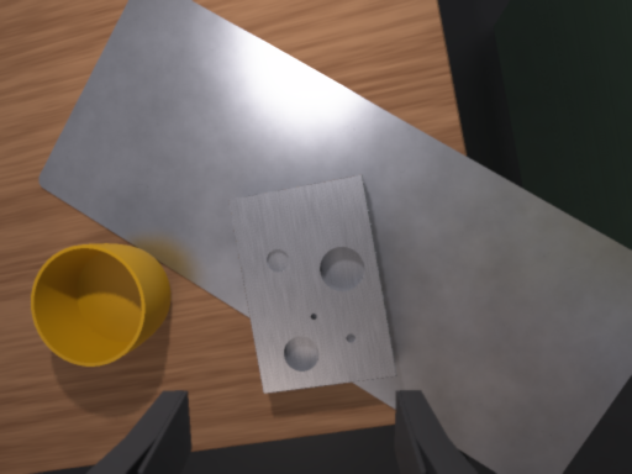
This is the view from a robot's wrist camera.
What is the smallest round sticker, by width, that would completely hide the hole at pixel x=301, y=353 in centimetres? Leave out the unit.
3.4
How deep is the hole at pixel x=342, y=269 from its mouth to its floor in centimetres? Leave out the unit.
1.7
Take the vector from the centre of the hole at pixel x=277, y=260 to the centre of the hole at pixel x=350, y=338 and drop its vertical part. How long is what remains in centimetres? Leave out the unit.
10.1
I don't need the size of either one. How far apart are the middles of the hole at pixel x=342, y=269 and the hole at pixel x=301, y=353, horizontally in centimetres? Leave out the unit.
9.1
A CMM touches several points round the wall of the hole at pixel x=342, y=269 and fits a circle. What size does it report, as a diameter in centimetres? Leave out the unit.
4.2
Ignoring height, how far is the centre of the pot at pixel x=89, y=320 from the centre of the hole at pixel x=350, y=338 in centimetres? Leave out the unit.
24.7
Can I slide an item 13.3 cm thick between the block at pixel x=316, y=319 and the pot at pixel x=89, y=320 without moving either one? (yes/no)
No
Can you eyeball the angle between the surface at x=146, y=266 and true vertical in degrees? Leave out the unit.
4
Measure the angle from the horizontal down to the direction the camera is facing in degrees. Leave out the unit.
83
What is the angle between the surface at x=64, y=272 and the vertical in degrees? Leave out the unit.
4
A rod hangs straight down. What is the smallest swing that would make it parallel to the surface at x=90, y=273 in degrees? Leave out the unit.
89
